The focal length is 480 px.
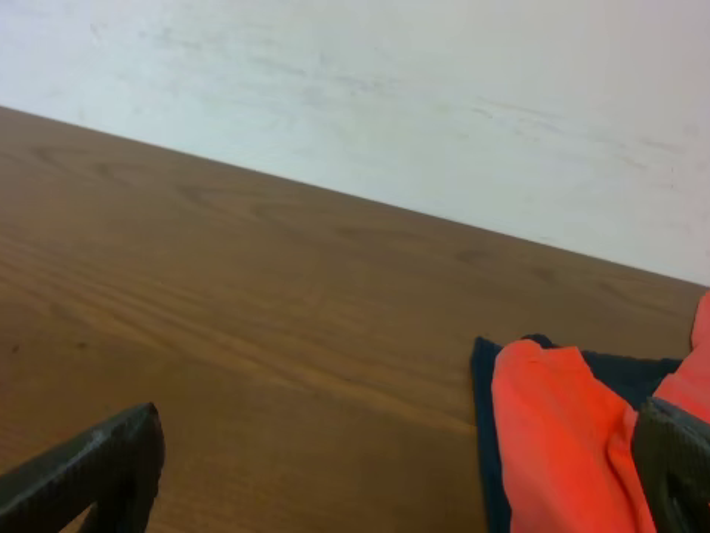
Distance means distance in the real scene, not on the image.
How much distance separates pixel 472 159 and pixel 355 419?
1.168 ft

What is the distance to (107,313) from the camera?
372mm

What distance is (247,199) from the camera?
574mm

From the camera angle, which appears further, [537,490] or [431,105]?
[431,105]

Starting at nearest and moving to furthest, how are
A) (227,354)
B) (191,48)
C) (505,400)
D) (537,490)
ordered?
(537,490)
(505,400)
(227,354)
(191,48)

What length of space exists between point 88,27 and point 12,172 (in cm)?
21.7

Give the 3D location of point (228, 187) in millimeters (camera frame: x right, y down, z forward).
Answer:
(-150, -95, 589)

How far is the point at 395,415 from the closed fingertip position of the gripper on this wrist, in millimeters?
240

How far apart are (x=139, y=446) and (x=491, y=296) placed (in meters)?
0.415

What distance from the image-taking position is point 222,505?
0.257 meters

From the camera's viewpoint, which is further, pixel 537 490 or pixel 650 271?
pixel 650 271

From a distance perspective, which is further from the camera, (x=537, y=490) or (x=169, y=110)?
(x=169, y=110)

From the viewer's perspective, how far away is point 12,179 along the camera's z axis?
0.528m

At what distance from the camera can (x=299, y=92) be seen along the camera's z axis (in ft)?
1.906

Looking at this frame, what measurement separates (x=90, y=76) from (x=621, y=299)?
0.715 meters

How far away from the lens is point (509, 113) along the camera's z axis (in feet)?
1.704

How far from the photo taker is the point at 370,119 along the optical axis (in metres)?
0.570

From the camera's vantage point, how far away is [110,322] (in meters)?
0.364

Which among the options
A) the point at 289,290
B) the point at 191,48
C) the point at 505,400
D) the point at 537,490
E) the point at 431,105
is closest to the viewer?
the point at 537,490

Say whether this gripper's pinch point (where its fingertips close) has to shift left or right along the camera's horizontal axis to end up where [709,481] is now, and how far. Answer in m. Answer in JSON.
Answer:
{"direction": "right", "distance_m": 0.045}

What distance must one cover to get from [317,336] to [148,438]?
288 mm

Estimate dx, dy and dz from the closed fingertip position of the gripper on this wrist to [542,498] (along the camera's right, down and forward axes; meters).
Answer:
(0.098, 0.096, 0.167)

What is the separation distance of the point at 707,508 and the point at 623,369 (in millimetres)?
356

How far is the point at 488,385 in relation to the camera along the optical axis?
35.4 centimetres

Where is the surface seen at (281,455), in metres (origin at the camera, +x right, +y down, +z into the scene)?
(-0.042, 0.111, 0.287)

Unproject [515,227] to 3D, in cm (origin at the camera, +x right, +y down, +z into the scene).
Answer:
(19.8, -4.8, 57.6)

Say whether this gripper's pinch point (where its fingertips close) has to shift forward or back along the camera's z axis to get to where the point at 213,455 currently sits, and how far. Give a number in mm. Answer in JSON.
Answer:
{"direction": "forward", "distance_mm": 187}
